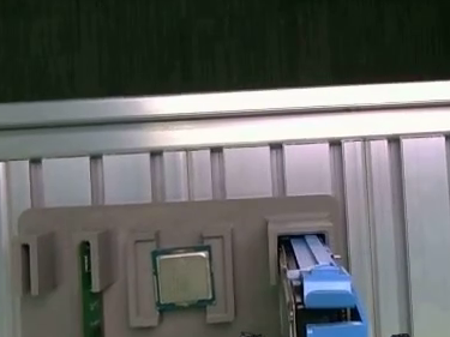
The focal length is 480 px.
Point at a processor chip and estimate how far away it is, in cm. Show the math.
Position in the image: (180, 268)
Edges: (181, 248), (186, 306)
Span in the image = √((186 - 181)² + (306 - 248)²) = 58 px
Actual span ≈ 3.5 cm
Depth = focal length × actual span / span in the image = 480 × 3.5 / 58 = 29.0 cm
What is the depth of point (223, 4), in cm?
110.2
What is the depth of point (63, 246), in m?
0.30
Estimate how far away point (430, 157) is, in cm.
32.1
